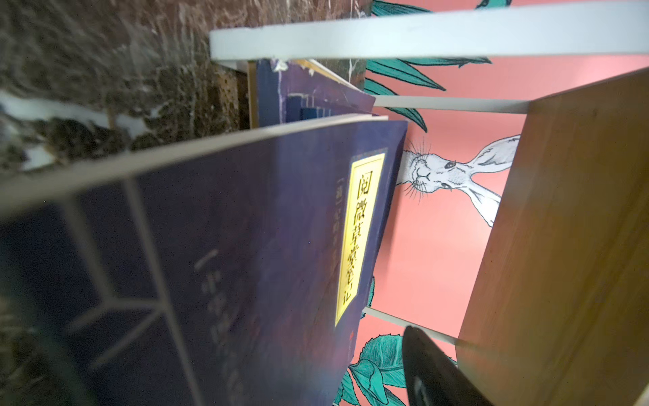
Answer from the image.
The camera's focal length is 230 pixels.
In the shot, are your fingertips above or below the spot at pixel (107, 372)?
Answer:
above
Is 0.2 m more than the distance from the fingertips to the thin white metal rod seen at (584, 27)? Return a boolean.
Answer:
true
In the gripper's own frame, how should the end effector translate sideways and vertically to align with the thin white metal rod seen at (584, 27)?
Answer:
right 0.072 m / up 0.101 m
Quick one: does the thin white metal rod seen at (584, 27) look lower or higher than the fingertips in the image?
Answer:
higher
